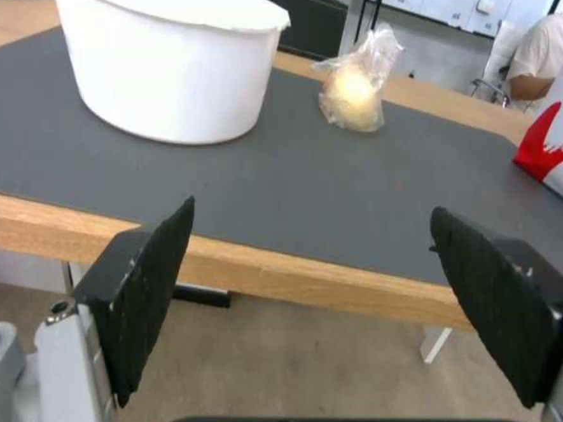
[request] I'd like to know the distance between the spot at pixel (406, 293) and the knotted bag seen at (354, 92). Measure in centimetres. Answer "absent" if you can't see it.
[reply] 23.1 cm
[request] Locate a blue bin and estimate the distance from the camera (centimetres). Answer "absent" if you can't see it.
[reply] absent
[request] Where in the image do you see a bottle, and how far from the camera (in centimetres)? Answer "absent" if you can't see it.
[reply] absent
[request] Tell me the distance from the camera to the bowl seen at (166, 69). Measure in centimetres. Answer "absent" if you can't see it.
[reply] 25.2 cm
